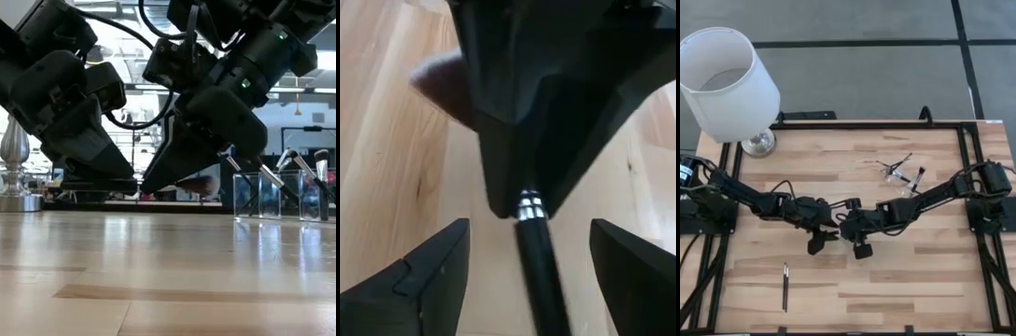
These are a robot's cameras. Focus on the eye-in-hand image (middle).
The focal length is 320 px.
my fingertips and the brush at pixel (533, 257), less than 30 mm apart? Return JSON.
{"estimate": true}
